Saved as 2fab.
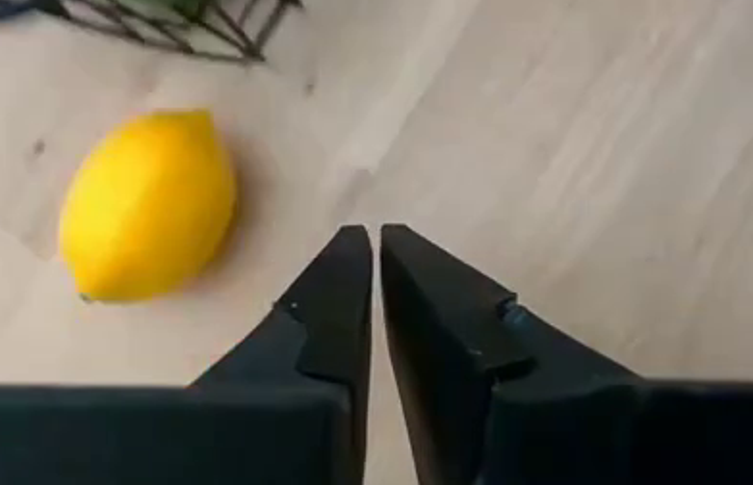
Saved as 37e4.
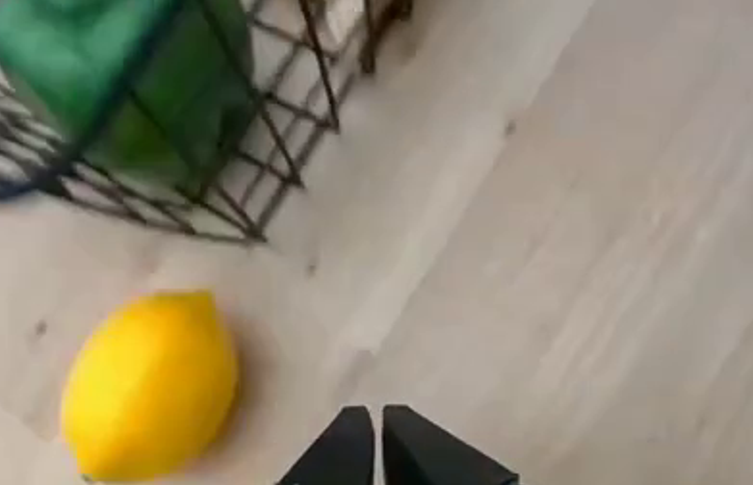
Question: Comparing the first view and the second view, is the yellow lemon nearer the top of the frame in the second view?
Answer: no

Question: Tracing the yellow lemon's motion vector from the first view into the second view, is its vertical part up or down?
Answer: down

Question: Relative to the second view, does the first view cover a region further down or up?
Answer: down

